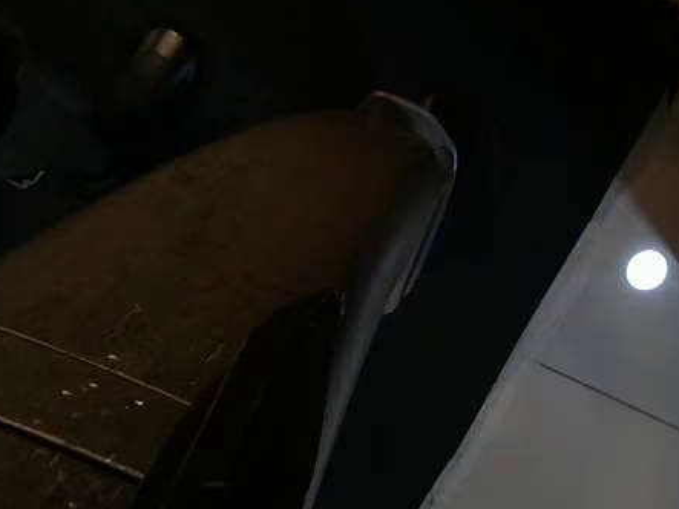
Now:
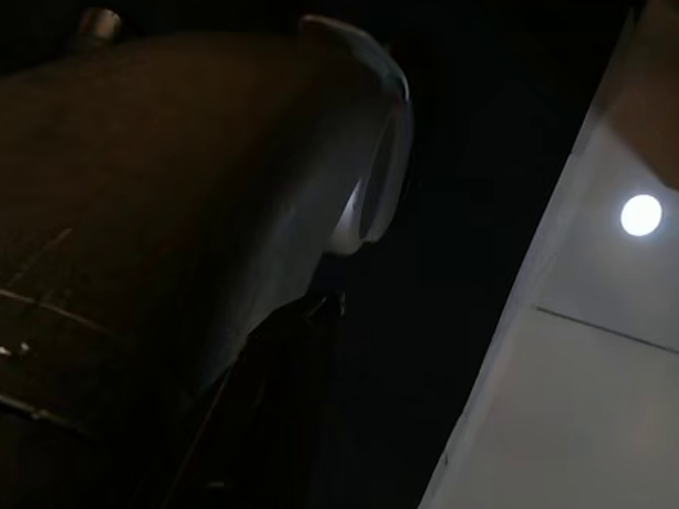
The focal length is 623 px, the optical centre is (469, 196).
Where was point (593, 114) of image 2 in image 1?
[619, 184]
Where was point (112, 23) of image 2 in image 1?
[174, 43]
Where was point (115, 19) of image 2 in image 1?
[178, 39]
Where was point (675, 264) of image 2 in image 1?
[678, 338]
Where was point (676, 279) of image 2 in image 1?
[678, 353]
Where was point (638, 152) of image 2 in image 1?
[656, 226]
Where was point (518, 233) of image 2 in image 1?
[531, 289]
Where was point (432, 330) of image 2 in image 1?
[436, 372]
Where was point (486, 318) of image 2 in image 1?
[489, 366]
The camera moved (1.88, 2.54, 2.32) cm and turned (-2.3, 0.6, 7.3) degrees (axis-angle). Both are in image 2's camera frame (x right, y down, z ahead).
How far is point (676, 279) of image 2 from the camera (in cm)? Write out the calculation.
Same point in image 1: (678, 353)
Lens distortion: small
With the camera's turn undone = (678, 353) rotated by (2.3, -0.6, -7.3) degrees = (686, 299)
Disparity in y = 299 - 279 = 20 px
Pixels from centre = 299 - 196 = 103 px
Depth = (focal length * move down - pixels from centre * move ahead) / disparity = (623 * 2.54 - 103 * 2.32) / 20 = (1582.42 - 238.96) / 20 = 1343.46 / 20 = 67.2 cm
